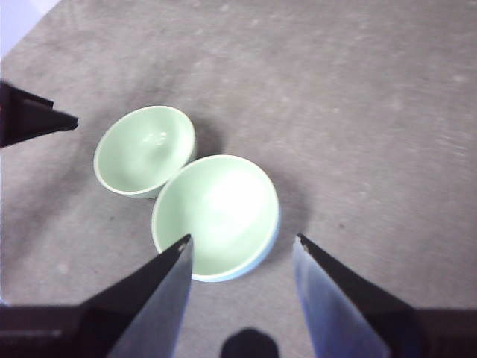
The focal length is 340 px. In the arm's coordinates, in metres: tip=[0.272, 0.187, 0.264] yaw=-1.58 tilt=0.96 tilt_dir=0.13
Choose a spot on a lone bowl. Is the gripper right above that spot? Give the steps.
Lone bowl: at (145, 149)
Going straight down, the gripper lands at: (290, 337)
Offset right in the image ≈ -0.193 m
Offset up in the image ≈ 0.255 m
Image right, in the arm's axes = (cos(yaw), sin(yaw)) = (cos(-1.58), sin(-1.58)) = (-0.009, -1.000)
Image up, in the arm's axes = (-sin(yaw), cos(yaw)) = (1.000, -0.009)
Move = offset right · image right + offset up · image up = -0.193 · (-0.009, -1.000) + 0.255 · (1.000, -0.009) = (0.257, 0.191) m
Goal = tip + move = (0.272, 0.187) + (0.257, 0.191) = (0.529, 0.378) m
Length of the move = √(0.257² + 0.191²) = 0.320 m
Lined up (within 0.02 m)? 0.320 ≥ 0.02, so no
